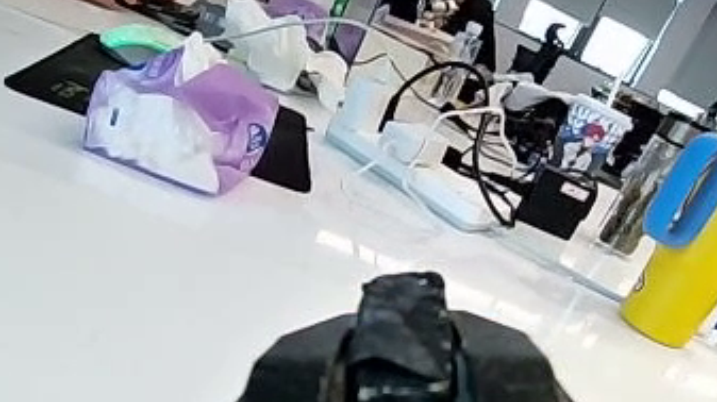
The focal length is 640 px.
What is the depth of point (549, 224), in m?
0.781
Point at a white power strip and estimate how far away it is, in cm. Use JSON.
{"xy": [452, 196], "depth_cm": 65.5}
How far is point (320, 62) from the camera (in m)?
0.836
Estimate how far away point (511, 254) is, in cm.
64.8
